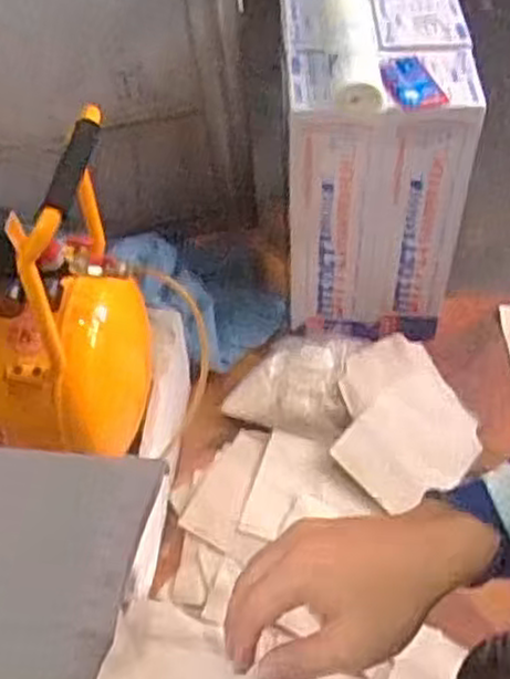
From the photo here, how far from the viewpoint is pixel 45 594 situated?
0.54 meters

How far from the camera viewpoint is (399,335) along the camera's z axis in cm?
164.3

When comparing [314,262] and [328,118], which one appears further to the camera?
[314,262]

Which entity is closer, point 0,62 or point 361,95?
point 361,95

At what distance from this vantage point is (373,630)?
0.45 metres

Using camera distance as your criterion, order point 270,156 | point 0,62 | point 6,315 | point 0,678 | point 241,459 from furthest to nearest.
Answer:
point 270,156 → point 241,459 → point 0,62 → point 6,315 → point 0,678

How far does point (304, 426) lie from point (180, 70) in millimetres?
738

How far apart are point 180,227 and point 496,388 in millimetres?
797

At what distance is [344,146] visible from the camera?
1280 mm

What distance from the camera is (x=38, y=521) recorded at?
22.20 inches

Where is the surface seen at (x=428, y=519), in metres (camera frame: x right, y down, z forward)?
(0.099, 0.101, 0.466)

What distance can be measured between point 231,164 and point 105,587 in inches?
54.42

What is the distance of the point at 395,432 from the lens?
5.199 feet

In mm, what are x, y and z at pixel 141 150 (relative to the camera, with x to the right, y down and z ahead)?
(-240, -399, 1676)

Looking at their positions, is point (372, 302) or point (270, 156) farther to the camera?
point (270, 156)

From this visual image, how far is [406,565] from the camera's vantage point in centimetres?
45.4

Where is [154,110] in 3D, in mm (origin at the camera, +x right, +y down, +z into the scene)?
(-205, -468, 1606)

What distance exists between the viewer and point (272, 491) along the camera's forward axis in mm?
1511

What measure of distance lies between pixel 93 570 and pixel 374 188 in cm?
97.6

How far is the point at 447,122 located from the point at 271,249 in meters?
0.64

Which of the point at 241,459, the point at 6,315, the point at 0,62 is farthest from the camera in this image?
the point at 241,459

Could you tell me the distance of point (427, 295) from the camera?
5.440 feet

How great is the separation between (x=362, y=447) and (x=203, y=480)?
309 millimetres
